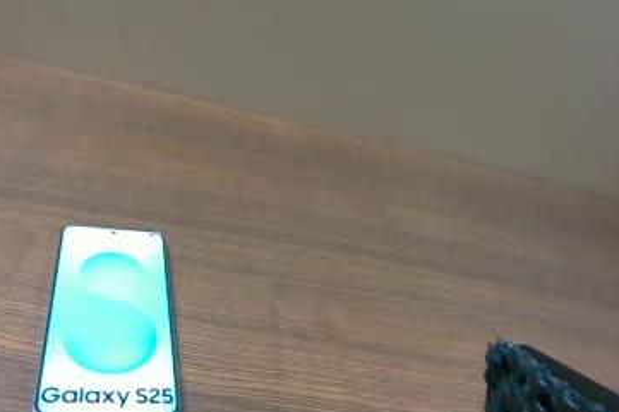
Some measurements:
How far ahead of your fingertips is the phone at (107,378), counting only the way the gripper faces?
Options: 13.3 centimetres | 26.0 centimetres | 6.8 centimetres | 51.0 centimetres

13.3 centimetres

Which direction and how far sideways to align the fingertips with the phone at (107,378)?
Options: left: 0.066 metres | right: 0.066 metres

left: 0.066 metres

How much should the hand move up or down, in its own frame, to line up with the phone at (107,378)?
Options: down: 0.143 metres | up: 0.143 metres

down: 0.143 metres

